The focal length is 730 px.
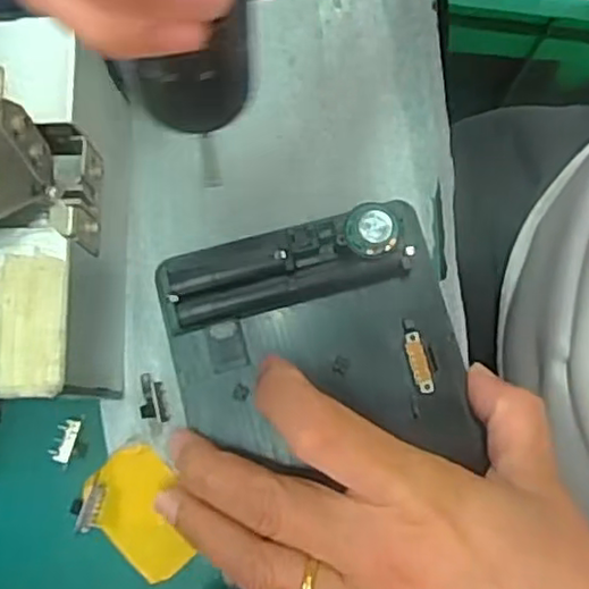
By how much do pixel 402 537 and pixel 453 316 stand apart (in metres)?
0.104

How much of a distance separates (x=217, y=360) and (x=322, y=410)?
0.244ft

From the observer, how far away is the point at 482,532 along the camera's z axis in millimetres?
222

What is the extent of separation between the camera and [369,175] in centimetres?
30.9

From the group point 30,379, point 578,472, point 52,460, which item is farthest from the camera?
point 578,472

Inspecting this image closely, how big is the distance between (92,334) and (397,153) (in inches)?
5.79

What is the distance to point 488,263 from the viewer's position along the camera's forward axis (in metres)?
0.446

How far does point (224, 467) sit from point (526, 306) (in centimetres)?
20.9

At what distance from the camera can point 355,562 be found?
0.234 m

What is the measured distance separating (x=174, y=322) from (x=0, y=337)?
78mm

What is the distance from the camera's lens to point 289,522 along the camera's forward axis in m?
0.246

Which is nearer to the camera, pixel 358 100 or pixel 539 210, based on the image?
pixel 358 100

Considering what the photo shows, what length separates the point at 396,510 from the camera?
228 mm

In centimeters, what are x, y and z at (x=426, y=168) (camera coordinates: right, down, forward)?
(5.7, -5.4, 31.0)

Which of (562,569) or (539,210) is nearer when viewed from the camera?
(562,569)

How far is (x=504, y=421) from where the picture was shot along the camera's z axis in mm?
267

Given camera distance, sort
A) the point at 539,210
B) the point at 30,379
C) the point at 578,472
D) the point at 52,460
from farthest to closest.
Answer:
the point at 539,210
the point at 578,472
the point at 52,460
the point at 30,379

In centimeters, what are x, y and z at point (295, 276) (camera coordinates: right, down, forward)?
(0.0, -0.7, 28.9)

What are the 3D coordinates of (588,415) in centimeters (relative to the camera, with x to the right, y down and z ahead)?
(13.8, 5.7, 34.6)

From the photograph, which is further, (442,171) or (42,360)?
(442,171)

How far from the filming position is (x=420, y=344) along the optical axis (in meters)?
0.291

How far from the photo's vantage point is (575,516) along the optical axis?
0.784 ft

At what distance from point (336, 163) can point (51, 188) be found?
125 mm
